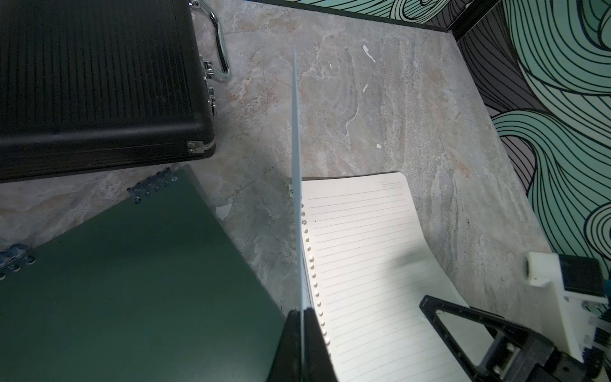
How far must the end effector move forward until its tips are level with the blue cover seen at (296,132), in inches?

8.5 inches.

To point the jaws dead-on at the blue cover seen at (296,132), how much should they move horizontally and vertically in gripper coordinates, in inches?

Left: 0.3 inches, up: 1.2 inches.

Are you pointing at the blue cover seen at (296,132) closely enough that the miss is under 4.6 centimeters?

Yes.

